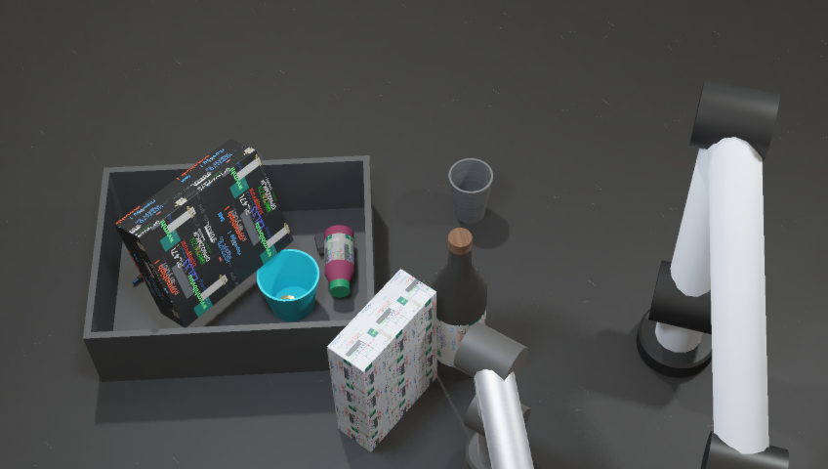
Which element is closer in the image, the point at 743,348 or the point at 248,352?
the point at 743,348

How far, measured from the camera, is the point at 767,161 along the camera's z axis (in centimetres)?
207.3

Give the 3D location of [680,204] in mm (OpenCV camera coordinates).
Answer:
(419, -47, 2025)

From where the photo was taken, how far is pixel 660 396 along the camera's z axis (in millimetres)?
1826

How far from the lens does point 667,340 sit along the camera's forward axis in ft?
5.953

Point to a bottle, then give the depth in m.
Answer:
[339, 259], 1.909 m

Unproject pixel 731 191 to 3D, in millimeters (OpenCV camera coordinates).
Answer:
(387, -53, 1566)

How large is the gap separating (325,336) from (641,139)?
661 mm

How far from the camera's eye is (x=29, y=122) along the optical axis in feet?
7.044

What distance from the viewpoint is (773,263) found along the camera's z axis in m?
1.956

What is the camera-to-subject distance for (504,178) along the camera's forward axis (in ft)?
6.763

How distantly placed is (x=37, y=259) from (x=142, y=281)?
0.174m

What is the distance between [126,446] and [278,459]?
0.216 m

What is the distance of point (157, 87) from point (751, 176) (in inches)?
41.99

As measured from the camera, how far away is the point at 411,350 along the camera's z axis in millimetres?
1704

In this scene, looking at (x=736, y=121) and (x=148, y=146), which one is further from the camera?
(x=148, y=146)

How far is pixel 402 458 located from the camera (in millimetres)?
1775

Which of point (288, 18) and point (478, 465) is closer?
point (478, 465)
